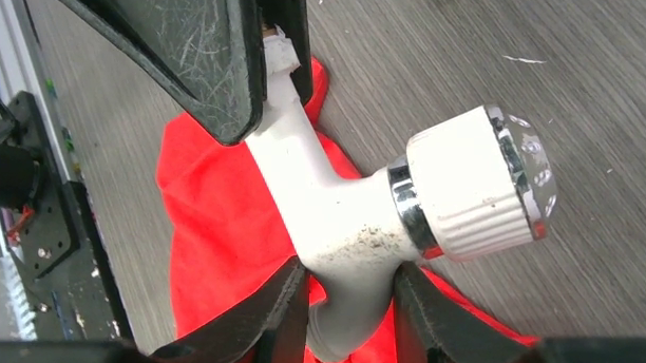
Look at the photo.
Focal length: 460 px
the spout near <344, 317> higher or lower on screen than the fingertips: Lower.
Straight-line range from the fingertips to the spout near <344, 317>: 0.7 in.
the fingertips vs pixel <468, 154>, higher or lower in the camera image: Lower.
